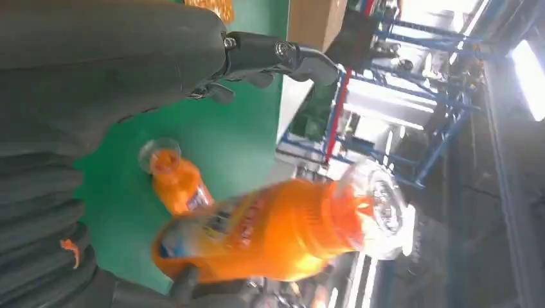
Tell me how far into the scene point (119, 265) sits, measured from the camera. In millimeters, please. 487 millimeters
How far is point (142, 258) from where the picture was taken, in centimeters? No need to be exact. 55 centimeters
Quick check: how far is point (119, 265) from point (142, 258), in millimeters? 64 millimeters
